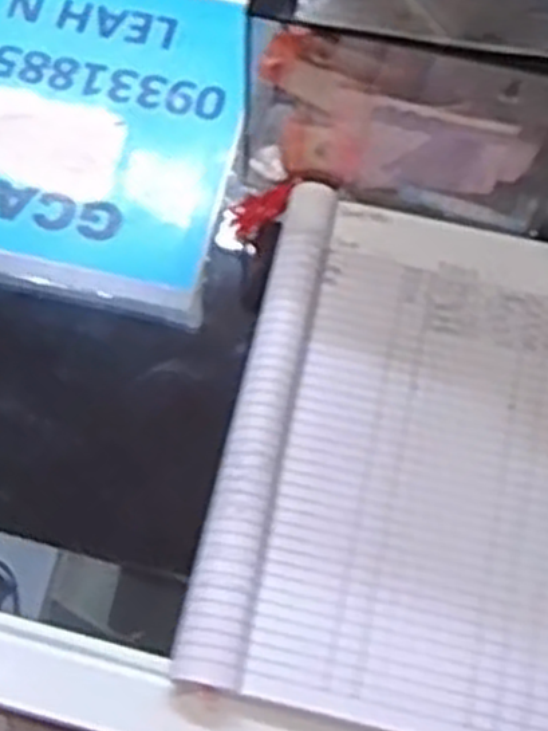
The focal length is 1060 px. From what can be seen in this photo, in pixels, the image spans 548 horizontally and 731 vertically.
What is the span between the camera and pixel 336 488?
0.490 m

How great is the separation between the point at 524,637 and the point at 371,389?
131mm

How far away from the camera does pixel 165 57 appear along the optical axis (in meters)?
0.598

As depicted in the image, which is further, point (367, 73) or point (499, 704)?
point (367, 73)

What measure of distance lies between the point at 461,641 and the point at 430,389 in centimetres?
11.8

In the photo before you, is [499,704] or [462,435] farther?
[462,435]

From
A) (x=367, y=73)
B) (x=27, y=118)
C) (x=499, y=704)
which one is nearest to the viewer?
(x=499, y=704)

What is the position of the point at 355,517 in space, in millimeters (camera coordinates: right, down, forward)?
(37, 69, 486)

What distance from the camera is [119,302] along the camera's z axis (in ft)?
1.767

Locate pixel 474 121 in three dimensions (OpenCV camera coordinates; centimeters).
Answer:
(8.9, -10.8, 47.5)

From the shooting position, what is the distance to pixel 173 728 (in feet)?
1.494

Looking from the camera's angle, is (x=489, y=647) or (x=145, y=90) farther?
(x=145, y=90)

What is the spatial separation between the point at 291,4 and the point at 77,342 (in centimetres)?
19.6

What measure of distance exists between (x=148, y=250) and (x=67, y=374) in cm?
7.9

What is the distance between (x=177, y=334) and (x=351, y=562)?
144mm

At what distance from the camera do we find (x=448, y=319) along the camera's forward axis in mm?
529

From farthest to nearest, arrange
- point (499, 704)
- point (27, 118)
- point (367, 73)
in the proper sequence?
point (27, 118), point (367, 73), point (499, 704)

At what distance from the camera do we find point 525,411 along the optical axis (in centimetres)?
51.1

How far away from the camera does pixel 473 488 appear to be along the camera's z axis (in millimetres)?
495

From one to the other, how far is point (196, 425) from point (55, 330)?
8.8 cm

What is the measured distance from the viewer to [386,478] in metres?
0.494

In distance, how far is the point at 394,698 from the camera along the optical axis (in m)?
0.452

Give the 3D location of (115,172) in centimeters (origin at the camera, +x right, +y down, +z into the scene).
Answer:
(-8.5, -10.3, 56.5)
